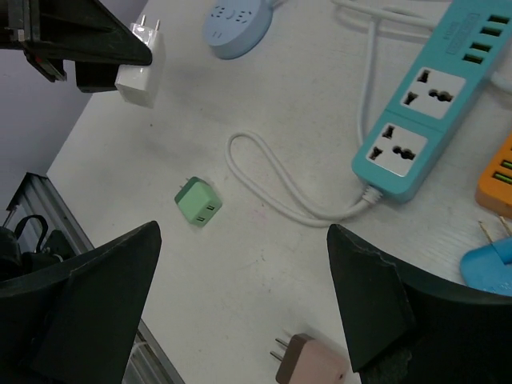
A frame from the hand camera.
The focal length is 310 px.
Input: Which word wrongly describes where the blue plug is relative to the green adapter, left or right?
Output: left
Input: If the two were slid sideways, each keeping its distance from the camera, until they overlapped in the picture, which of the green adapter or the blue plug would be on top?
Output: the blue plug
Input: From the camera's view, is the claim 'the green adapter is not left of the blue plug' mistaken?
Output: yes
